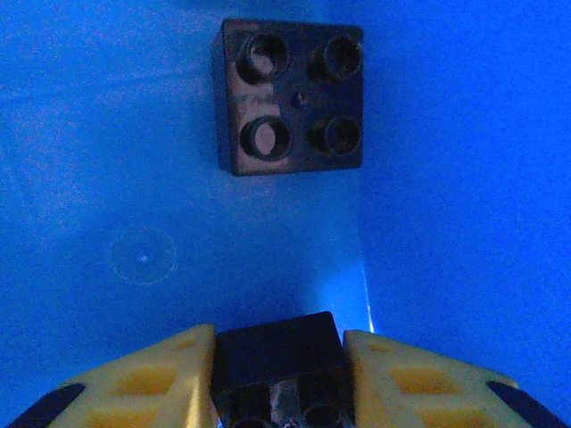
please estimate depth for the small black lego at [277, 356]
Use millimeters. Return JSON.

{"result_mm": 79}

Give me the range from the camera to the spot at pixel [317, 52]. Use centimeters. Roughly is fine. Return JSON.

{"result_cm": 8}

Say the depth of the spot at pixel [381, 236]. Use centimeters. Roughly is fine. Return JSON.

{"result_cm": 10}

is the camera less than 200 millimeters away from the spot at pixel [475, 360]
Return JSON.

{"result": true}

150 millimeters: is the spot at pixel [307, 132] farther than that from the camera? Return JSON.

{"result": false}

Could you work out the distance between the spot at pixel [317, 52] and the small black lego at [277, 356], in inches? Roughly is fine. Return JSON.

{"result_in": 3}

